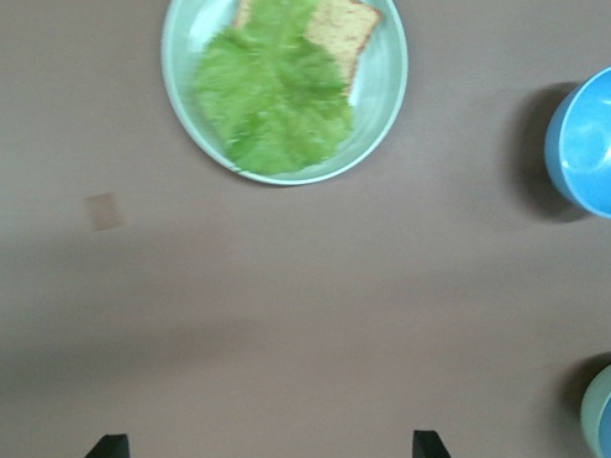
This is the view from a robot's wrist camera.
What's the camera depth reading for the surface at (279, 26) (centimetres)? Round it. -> 39 cm
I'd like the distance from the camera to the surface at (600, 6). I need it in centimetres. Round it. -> 47 cm
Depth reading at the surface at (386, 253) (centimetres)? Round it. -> 46 cm
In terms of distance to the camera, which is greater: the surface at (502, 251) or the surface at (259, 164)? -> The surface at (502, 251)
